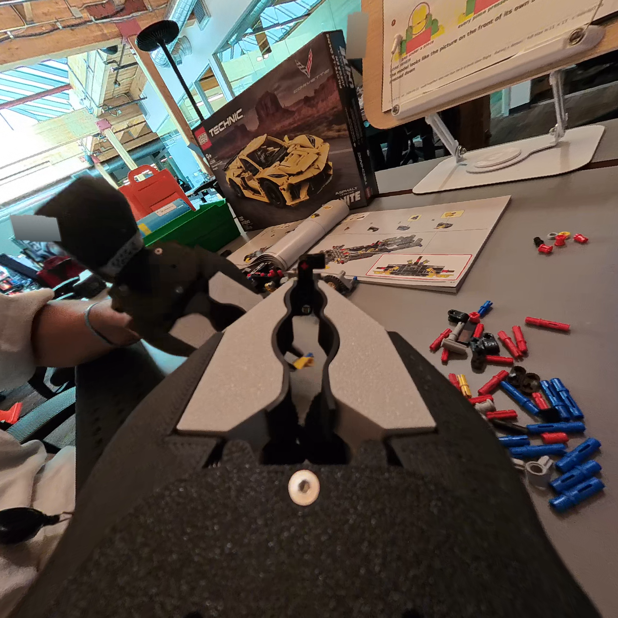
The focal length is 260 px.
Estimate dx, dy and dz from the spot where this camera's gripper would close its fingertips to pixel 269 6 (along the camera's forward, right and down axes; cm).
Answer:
(400.2, -63.1, -483.5)

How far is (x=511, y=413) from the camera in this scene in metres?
0.151

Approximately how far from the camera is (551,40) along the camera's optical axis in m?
0.256

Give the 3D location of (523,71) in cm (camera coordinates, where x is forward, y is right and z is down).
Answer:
(28.1, 23.2, -25.8)

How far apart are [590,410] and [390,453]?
15.9cm

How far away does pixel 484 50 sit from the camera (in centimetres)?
30.2

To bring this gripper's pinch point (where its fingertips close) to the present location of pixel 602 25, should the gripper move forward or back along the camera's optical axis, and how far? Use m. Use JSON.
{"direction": "forward", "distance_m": 0.088}

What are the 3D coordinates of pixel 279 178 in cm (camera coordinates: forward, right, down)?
(57.0, -6.5, -28.8)

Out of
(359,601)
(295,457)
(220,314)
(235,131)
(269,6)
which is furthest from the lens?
(269,6)

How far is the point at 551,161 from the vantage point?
0.357m

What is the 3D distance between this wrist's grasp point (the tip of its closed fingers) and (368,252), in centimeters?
24.2

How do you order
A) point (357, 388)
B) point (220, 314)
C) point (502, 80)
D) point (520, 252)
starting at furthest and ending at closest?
point (502, 80)
point (520, 252)
point (220, 314)
point (357, 388)

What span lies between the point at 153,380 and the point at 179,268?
6.62 inches

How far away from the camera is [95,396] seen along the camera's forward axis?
1.075 ft

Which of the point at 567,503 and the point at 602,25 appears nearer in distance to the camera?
the point at 567,503

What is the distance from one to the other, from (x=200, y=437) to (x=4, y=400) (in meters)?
3.626

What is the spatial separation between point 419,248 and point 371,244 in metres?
0.077

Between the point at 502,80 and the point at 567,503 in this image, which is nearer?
the point at 567,503

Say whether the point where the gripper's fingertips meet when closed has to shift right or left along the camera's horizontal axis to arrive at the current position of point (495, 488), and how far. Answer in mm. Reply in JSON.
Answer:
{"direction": "right", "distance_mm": 39}

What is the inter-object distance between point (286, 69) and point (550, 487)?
1.942ft

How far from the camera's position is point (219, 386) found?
0.075 meters

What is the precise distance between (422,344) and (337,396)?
0.557ft

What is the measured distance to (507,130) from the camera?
2.449 m

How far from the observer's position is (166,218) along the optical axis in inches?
50.90

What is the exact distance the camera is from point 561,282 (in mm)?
210

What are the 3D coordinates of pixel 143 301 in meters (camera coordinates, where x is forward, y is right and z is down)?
(0.205, -0.131, -0.006)

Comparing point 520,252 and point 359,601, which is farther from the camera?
point 520,252
